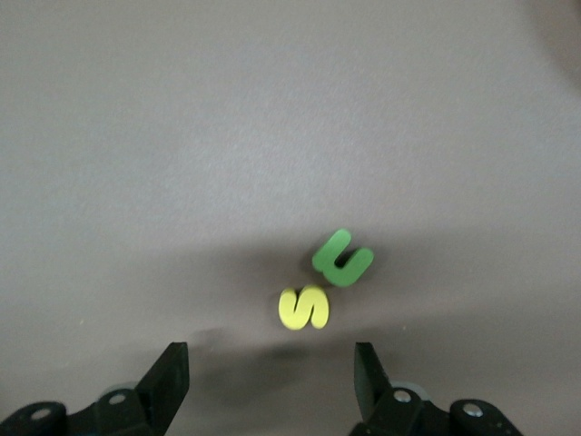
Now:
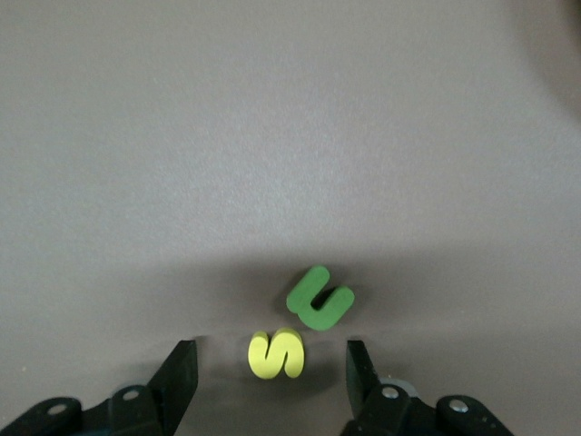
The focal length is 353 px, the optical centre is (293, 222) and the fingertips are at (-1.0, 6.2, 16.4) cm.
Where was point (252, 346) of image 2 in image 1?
[282, 300]
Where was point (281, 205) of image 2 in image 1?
[305, 176]
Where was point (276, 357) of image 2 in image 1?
[303, 310]
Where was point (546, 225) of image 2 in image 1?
[550, 192]
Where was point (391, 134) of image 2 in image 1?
[407, 108]
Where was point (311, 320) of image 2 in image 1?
[335, 277]
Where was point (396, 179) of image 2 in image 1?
[411, 150]
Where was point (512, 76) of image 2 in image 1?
[521, 51]
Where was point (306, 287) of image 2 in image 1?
[330, 248]
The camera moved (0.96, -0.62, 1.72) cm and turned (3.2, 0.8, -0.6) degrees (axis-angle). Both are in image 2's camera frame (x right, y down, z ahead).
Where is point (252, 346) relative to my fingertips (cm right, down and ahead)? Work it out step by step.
In image 1: (282, 300)
Lens distortion: small
With the camera's turn undone = (282, 300) rotated by (-3.2, -0.8, 0.6) degrees = (276, 321)
Disparity in y = 321 - 346 = -25 px
Pixels from centre = 321 - 222 = 99 px
Depth = (focal length · move down - pixels from centre · move ahead) / disparity = (353 · (-0.62) - 99 · 1.72) / (-25) = (-218.86 - 170.28) / (-25) = -389.14 / (-25) = 15.6 cm
Right of the camera = (x - centre x) · depth / focal length = (252 - 293) · 15.6 / 353 = -1.8 cm
Down from the camera = (y - centre y) · depth / focal length = (346 - 222) · 15.6 / 353 = 5.5 cm
From the fingertips = (right, down, depth) - fingertips = (-1.8, 5.5, 15.6) - (-1.0, 6.2, 16.4) = (-0.8, -0.7, -0.8) cm
Would the fingertips close on that exact spot? yes
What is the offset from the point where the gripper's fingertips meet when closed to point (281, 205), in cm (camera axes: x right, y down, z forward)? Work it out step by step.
In image 1: (305, 176)
Lens distortion: small
With the camera's turn undone = (305, 176) rotated by (-3.2, -0.8, 0.6) degrees = (300, 196)
Disparity in x = 300 - 281 = 19 px
Pixels from centre = 300 - 293 = 7 px
Depth = (focal length · move right - pixels from centre · move ahead) / disparity = (353 · 0.96 - 7 · 1.72) / 19 = (338.88 - 12.04) / 19 = 326.84 / 19 = 17.2 cm
Right of the camera = (x - centre x) · depth / focal length = (281 - 293) · 17.2 / 353 = -0.6 cm
Down from the camera = (y - centre y) · depth / focal length = (205 - 222) · 17.2 / 353 = -0.8 cm
From the fingertips = (right, down, depth) - fingertips = (-0.6, -0.8, 17.2) - (-1.0, 6.2, 16.4) = (0.4, -7.0, 0.8) cm
Would the fingertips close on that exact spot? no
